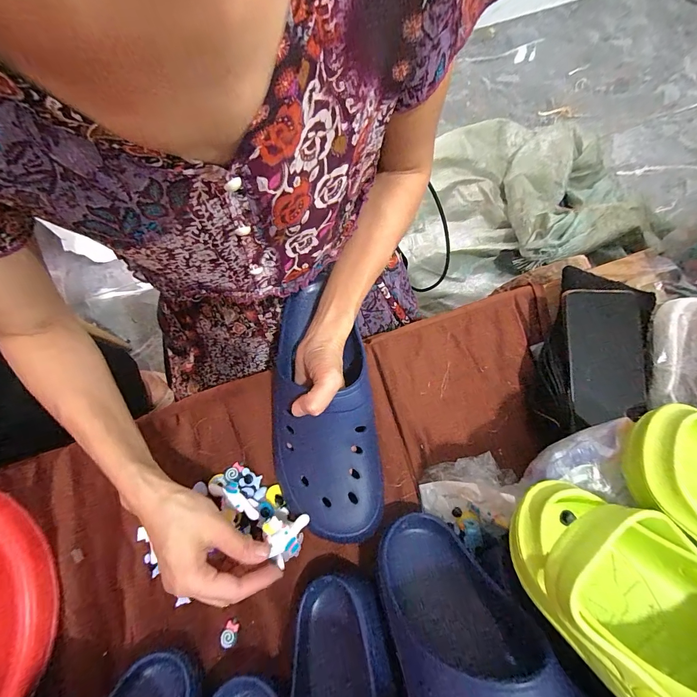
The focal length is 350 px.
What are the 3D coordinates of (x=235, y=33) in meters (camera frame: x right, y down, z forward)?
(-0.052, -0.145, 0.159)

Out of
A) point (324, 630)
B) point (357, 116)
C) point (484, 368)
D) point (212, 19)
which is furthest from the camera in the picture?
point (484, 368)

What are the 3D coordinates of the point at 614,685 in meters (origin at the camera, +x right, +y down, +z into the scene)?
(0.162, 0.205, 0.211)

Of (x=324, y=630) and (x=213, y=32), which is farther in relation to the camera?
(x=324, y=630)

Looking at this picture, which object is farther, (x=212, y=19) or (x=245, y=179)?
(x=245, y=179)

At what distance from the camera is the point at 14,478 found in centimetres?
41.5

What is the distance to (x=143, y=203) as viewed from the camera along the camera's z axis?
0.787 feet

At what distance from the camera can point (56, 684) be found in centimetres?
36.3

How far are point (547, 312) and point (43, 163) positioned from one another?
496 mm

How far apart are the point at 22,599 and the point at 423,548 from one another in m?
0.414

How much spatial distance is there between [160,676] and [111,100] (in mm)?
476

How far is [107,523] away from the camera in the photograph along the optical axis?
15.78 inches

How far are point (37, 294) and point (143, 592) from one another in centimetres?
33.2

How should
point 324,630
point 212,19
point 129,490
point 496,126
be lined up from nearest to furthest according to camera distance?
point 212,19, point 129,490, point 324,630, point 496,126

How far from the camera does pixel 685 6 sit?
1.633m

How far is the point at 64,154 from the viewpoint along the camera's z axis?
20.0cm

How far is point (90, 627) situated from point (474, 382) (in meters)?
0.510

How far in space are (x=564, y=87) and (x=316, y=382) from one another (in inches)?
72.80

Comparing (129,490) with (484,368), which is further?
(484,368)

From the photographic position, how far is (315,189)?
0.859 ft

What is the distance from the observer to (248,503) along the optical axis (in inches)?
15.04

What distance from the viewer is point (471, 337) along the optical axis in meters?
0.437

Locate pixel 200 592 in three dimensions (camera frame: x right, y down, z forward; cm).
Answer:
(-12.0, 19.7, 27.9)
